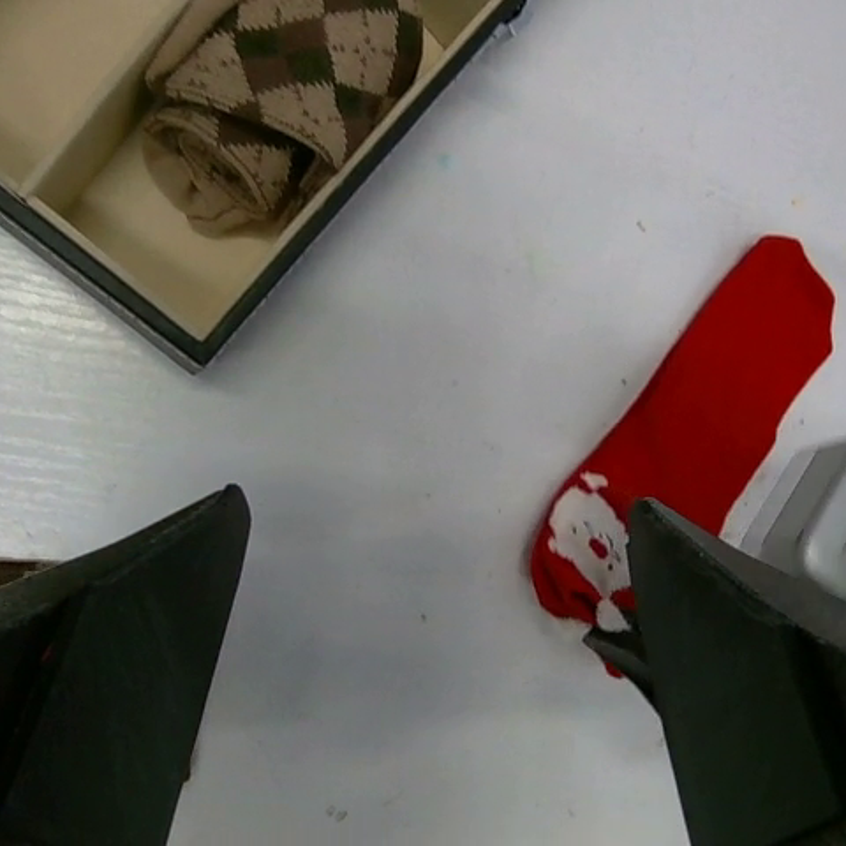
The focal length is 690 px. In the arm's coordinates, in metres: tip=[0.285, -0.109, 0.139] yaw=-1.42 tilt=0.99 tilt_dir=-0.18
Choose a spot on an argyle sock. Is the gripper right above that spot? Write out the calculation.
Argyle sock: at (279, 90)
Going straight down, the gripper lands at: (298, 479)
Gap right in the image ≈ -0.022 m
Gap up in the image ≈ 0.119 m
Image right, in the arm's axes = (cos(yaw), sin(yaw)) = (cos(-1.42), sin(-1.42)) = (0.150, -0.989)
Image up, in the arm's axes = (-sin(yaw), cos(yaw)) = (0.989, 0.150)
Move = gap right × image right + gap up × image up = -0.022 × (0.150, -0.989) + 0.119 × (0.989, 0.150) = (0.114, 0.040) m
New position = tip + move = (0.285, -0.109) + (0.114, 0.040) = (0.399, -0.069) m
Length of the move = √(0.114² + 0.040²) = 0.121 m
Lined up (within 0.02 m)? 0.121 ≥ 0.02, so no
